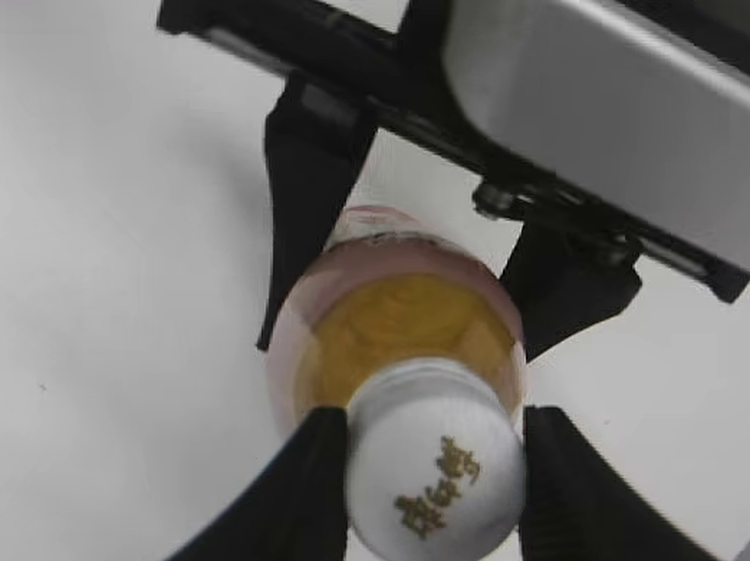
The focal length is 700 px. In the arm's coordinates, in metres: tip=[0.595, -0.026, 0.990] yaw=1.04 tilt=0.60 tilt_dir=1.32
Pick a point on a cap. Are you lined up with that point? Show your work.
Cap: pixel (437, 481)
Going straight down, the gripper lands at: (437, 466)
Offset right in the image ≈ -0.009 m
Offset up in the image ≈ 0.006 m (measured in the arm's xy plane; from this camera angle, the point appears below the landing spot)
Image right, in the arm's axes = (cos(yaw), sin(yaw)) = (cos(1.04), sin(1.04)) = (0.506, 0.862)
Image up, in the arm's axes = (-sin(yaw), cos(yaw)) = (-0.862, 0.506)
Move = offset right × image right + offset up × image up = -0.009 × (0.506, 0.862) + 0.006 × (-0.862, 0.506) = (-0.010, -0.005) m
Goal = tip + move = (0.595, -0.026) + (-0.010, -0.005) = (0.585, -0.031) m
Length of the move = √((-0.010)² + (-0.005)²) = 0.011 m
Lined up (within 0.02 m)? 0.011 < 0.02, so yes
